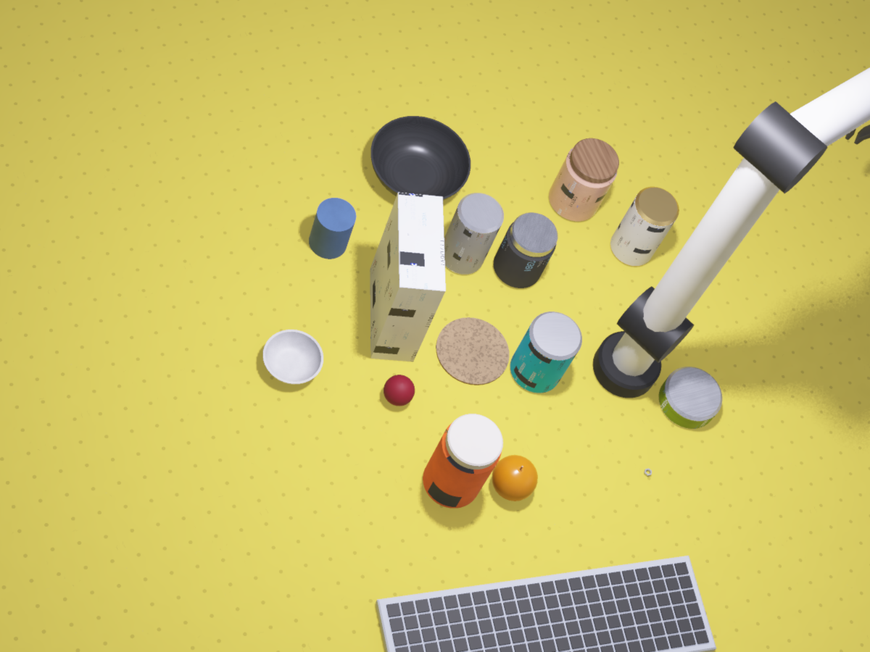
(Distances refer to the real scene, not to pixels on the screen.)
How far from pixel (29, 516) is pixel (410, 393)?
Answer:
about 0.52 m
If I'm looking through this camera, how far away is the can at pixel (545, 352)?
Answer:
about 2.15 m
In this picture, how far from the camera is the jar at pixel (583, 180)?
Answer:
about 2.31 m
Estimate the camera's range to the cylinder at pixel (332, 228).
Answer:
about 2.21 m
For this image, determine the depth of pixel (29, 516).
Answer:
about 2.00 m
